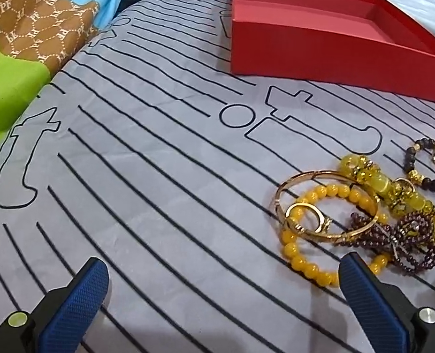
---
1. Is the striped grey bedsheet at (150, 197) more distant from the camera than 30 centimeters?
no
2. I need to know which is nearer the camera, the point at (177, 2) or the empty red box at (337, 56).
the empty red box at (337, 56)
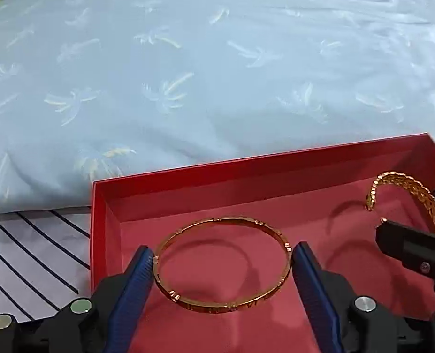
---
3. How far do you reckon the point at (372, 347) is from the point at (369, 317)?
roughly 1.1 centimeters
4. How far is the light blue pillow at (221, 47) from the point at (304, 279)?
roughly 22.1 centimeters
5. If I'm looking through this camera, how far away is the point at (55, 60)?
roughly 23.7 centimeters
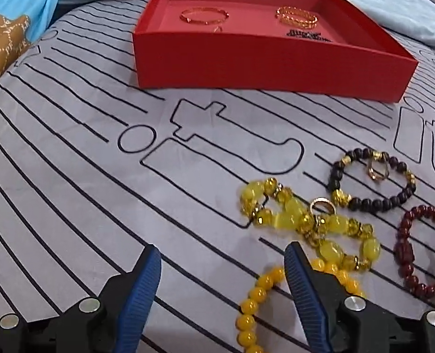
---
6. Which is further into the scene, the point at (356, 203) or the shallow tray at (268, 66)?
the shallow tray at (268, 66)
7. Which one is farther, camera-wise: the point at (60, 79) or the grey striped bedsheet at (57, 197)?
the point at (60, 79)
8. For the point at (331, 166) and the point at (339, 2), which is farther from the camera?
the point at (339, 2)
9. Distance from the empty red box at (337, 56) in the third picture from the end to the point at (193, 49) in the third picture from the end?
roughly 13.8 centimeters
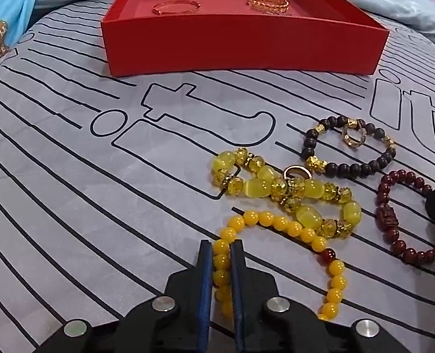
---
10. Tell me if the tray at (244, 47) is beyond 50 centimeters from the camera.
no
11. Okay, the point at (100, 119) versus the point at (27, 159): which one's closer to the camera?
the point at (27, 159)
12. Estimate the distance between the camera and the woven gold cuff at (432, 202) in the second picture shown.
roughly 14.8 centimeters
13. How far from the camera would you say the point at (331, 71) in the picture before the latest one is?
roughly 20.8 centimeters
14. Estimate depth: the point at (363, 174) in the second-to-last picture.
roughly 17.9 centimeters
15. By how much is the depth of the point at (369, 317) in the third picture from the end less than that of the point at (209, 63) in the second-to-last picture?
13.9 centimeters
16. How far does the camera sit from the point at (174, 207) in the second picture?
roughly 18.2 centimeters
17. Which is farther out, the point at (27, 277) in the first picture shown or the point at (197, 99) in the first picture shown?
the point at (197, 99) in the first picture shown
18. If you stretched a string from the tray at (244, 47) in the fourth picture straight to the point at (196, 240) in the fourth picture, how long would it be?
roughly 15.1 centimeters
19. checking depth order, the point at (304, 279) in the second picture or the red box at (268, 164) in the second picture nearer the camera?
the point at (304, 279) in the second picture
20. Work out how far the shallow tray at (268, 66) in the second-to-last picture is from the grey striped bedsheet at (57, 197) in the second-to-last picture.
roughly 17.1 centimeters
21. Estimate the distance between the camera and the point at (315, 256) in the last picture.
roughly 13.0 centimeters
